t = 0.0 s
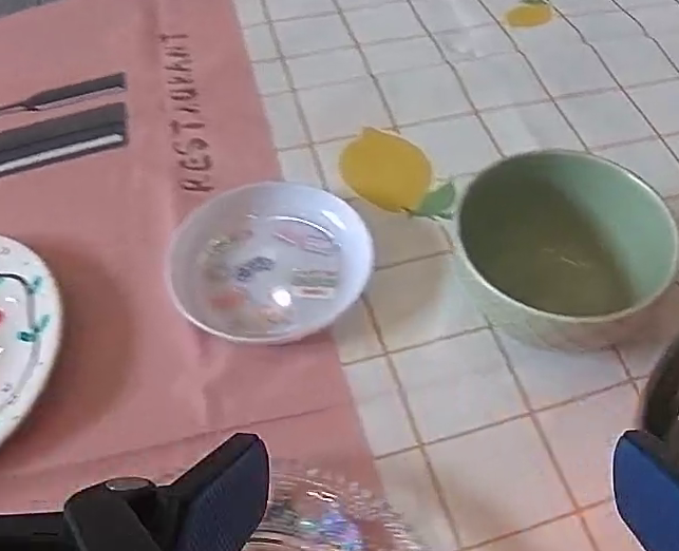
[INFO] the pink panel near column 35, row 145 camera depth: 46.0 centimetres.
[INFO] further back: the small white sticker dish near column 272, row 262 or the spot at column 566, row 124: The spot at column 566, row 124.
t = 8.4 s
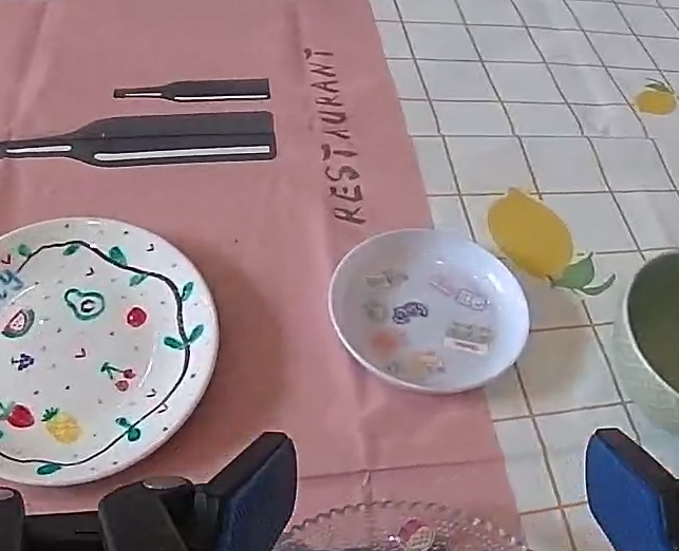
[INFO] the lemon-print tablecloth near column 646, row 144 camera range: 50.7 centimetres.
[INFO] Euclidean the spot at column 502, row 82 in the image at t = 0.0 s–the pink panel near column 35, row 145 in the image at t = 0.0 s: 29.4 centimetres.
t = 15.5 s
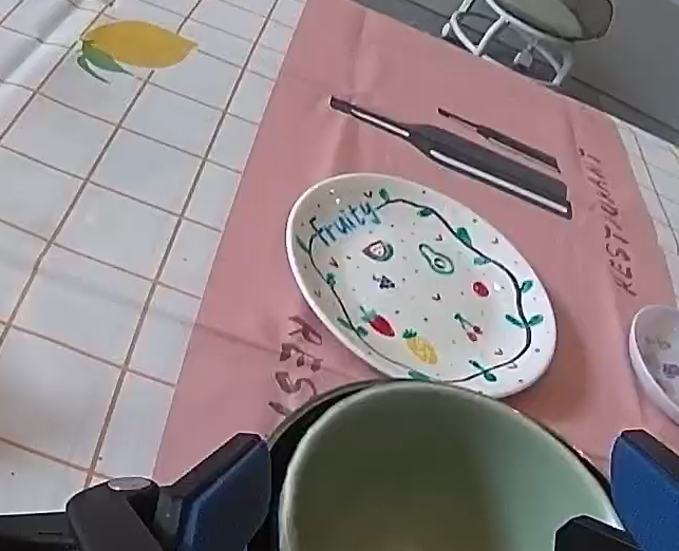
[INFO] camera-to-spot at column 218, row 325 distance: 33.7 centimetres.
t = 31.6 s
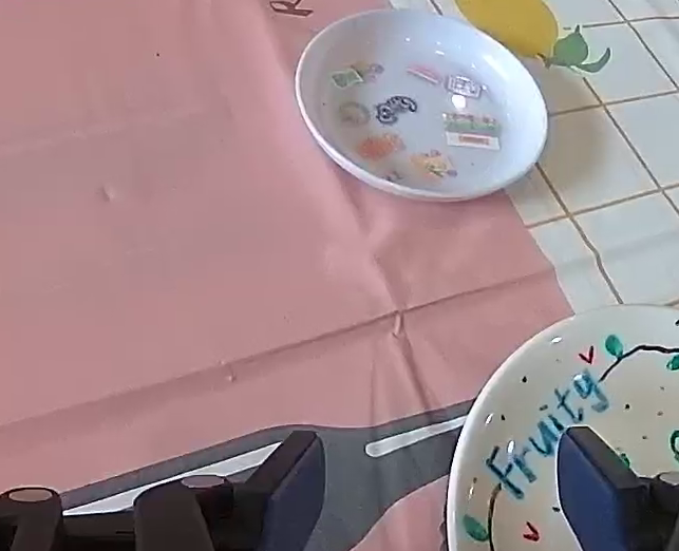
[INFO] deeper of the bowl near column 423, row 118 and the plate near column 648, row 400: The bowl.
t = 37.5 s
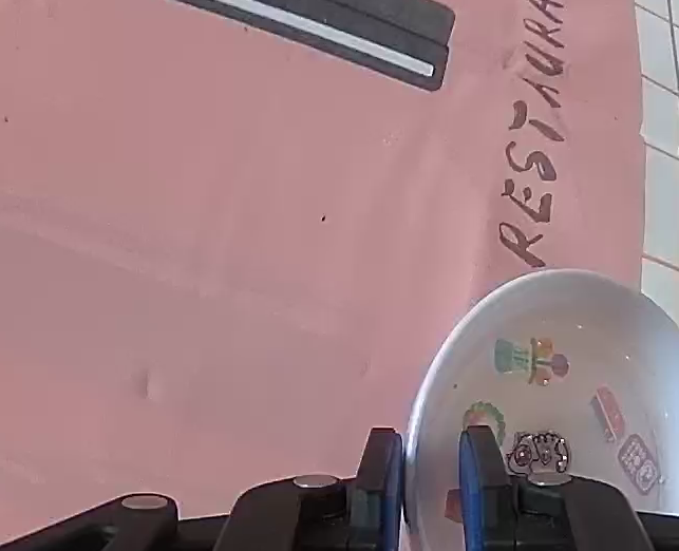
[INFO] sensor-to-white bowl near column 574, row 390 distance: 17.6 centimetres.
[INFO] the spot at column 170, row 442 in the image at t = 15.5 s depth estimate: 29.0 centimetres.
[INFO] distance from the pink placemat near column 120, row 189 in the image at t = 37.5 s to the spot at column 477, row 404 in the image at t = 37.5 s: 11.5 centimetres.
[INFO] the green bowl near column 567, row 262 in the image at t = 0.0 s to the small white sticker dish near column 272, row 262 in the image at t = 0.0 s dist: 14.3 centimetres.
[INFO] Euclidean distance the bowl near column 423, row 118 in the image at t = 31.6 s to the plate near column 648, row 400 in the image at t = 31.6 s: 14.0 centimetres.
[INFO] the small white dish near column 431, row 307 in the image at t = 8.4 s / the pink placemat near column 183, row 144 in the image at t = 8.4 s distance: 18.2 centimetres.
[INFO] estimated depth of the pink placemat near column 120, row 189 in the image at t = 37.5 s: 21.4 centimetres.
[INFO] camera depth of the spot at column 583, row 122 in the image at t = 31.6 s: 32.6 centimetres.
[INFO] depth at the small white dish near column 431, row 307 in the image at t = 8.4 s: 39.9 centimetres.
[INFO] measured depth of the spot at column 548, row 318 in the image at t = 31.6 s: 27.2 centimetres.
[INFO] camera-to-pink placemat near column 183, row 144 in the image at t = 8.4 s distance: 46.4 centimetres.
